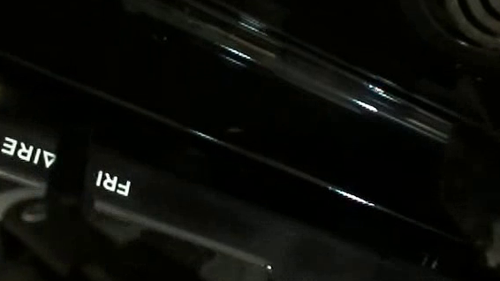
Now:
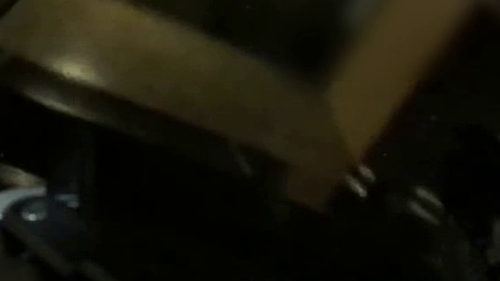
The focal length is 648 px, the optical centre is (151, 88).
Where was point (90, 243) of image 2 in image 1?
on the gripper
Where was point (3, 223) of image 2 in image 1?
on the gripper
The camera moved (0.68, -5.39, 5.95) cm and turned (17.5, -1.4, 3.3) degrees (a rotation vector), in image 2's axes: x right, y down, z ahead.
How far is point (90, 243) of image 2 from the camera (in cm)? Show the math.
In image 1: it moves with the camera, so can't triangulate
Estimated depth ≈ 10.5 cm
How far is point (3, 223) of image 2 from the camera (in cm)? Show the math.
In image 1: it moves with the camera, so can't triangulate
Estimated depth ≈ 11.3 cm
